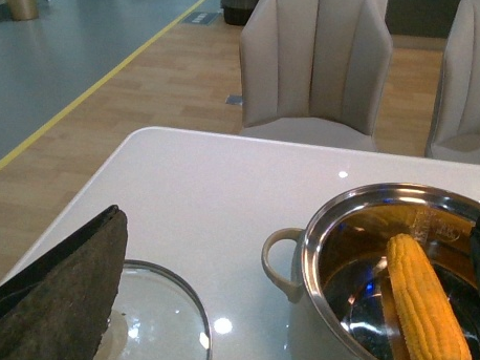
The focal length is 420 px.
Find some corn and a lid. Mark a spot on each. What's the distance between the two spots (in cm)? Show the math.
Corn: pixel (428, 314), depth ~ 37.6 cm
Lid: pixel (160, 334), depth ~ 46.2 cm
Gap in the image plane ~ 26.8 cm
Depth gap = 46.2 - 37.6 = 8.6 cm
Distance = sqrt(gap in the image plane**2 + depth gap**2) = sqrt(26.8**2 + 8.6**2) = 28.1 cm
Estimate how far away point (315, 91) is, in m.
1.476
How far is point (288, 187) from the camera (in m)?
0.697
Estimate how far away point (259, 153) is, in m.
0.776
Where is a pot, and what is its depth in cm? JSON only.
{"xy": [306, 330], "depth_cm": 35.6}
